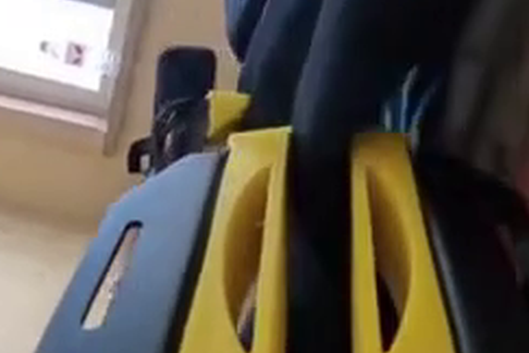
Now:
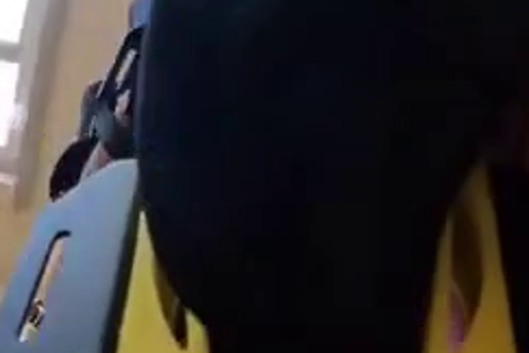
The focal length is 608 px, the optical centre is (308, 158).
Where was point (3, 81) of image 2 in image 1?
[97, 26]
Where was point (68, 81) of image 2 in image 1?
[159, 31]
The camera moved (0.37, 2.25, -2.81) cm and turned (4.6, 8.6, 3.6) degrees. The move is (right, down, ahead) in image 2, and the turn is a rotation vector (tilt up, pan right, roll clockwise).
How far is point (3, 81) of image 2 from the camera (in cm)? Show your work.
Same point in image 1: (97, 26)
Lens distortion: too large to triangulate
Depth ≈ 195.7 cm
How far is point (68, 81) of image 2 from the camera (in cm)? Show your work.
Same point in image 1: (159, 31)
Lens distortion: too large to triangulate
Depth ≈ 193.9 cm
